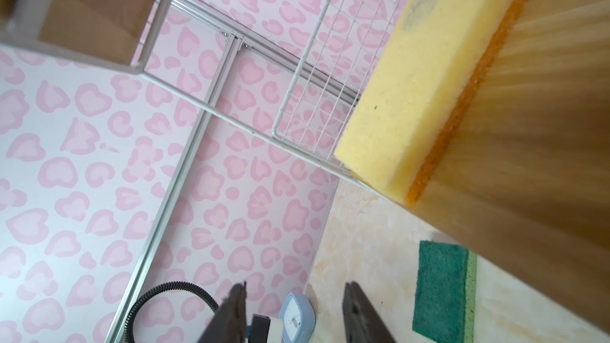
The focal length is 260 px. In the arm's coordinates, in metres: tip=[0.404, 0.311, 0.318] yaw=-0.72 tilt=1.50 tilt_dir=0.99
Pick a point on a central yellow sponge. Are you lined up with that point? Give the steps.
Central yellow sponge: at (459, 16)
Spot straight below the gripper: (406, 331)
Gap right in the picture ≈ 0.103 m
Gap up in the picture ≈ 0.087 m
Picture right, in the arm's axes = (cos(yaw), sin(yaw)) = (cos(-0.72), sin(-0.72)) = (0.752, -0.659)
Picture up, in the arm's axes = (-sin(yaw), cos(yaw)) = (0.659, 0.752)
Move = gap right * picture right + gap up * picture up = 0.103 * (0.752, -0.659) + 0.087 * (0.659, 0.752) = (0.135, -0.002) m
Goal = tip + move = (0.404, 0.311) + (0.135, -0.002) = (0.539, 0.309) m
Length of the move = sqrt(0.135^2 + (-0.002)^2) = 0.135 m
Lined up (within 0.02 m)? 0.135 >= 0.02, so no
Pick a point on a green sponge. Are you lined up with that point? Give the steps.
Green sponge: at (446, 275)
Spot straight below the gripper: (406, 331)
Gap right in the picture ≈ -0.098 m, after correcting for the viewing angle (in raw pixels, the point is right of the landing spot)
Gap up in the picture ≈ 0.136 m
Picture right, in the arm's axes = (cos(yaw), sin(yaw)) = (cos(-0.72), sin(-0.72)) = (0.752, -0.659)
Picture up, in the arm's axes = (-sin(yaw), cos(yaw)) = (0.659, 0.752)
Move = gap right * picture right + gap up * picture up = -0.098 * (0.752, -0.659) + 0.136 * (0.659, 0.752) = (0.016, 0.167) m
Goal = tip + move = (0.404, 0.311) + (0.016, 0.167) = (0.420, 0.478) m
Length of the move = sqrt(0.016^2 + 0.167^2) = 0.168 m
Lined up (within 0.02 m)? 0.168 >= 0.02, so no
